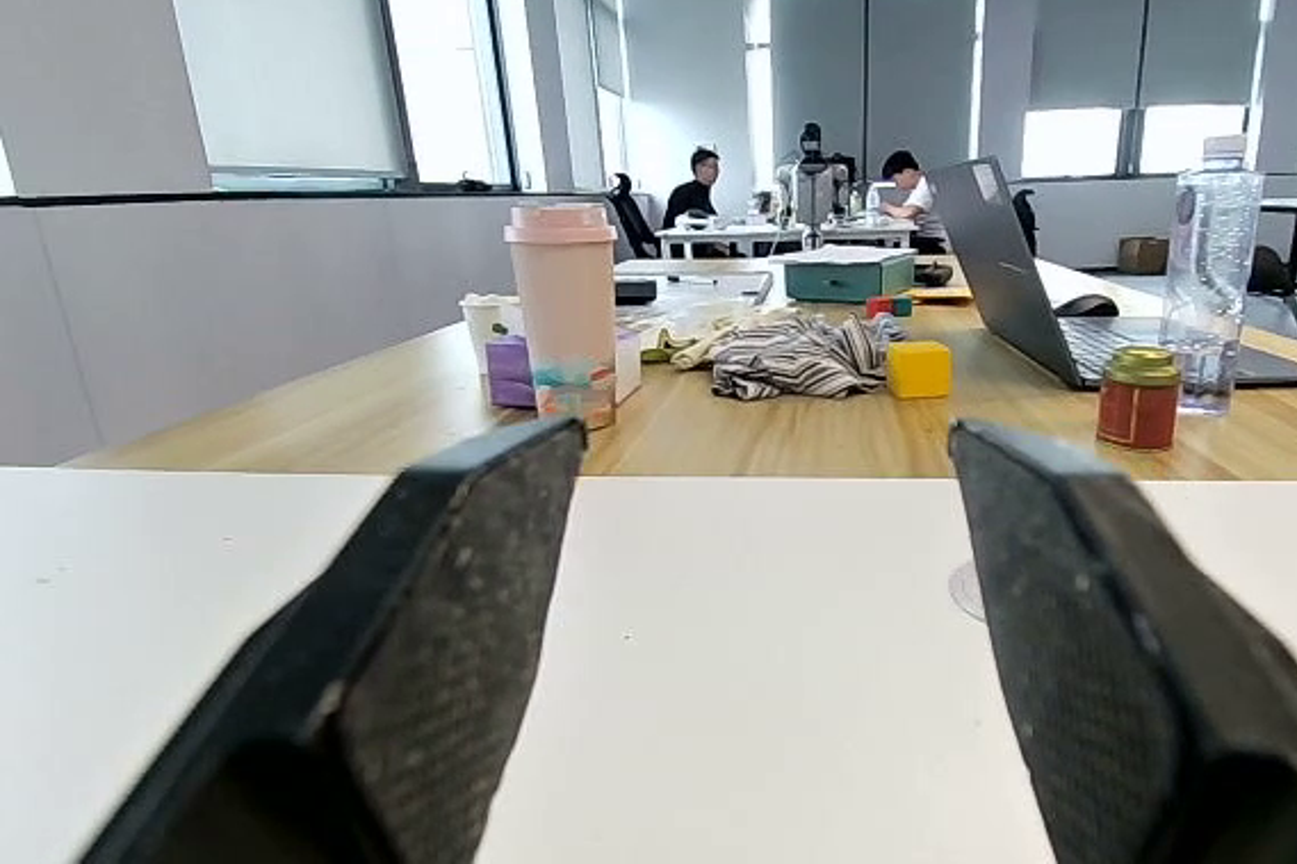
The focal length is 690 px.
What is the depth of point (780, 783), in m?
0.213
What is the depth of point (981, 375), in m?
0.669
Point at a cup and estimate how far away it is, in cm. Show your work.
Pixel: (566, 311)
Opposite edges: (523, 317), (614, 315)
Apparent span = sqrt((614 - 523)**2 + (317 - 315)**2) = 91 px
True span ~ 6.9 cm
Depth = focal length * true span / apparent span = 690 * 6.9 / 91 = 52.3 cm
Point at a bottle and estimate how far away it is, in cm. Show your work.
Pixel: (1209, 270)
Opposite edges: (1191, 412), (1225, 138)
Apparent span = sqrt((1225 - 1191)**2 + (412 - 138)**2) = 276 px
True span ~ 21.0 cm
Depth = focal length * true span / apparent span = 690 * 21.0 / 276 = 52.5 cm
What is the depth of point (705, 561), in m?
0.330
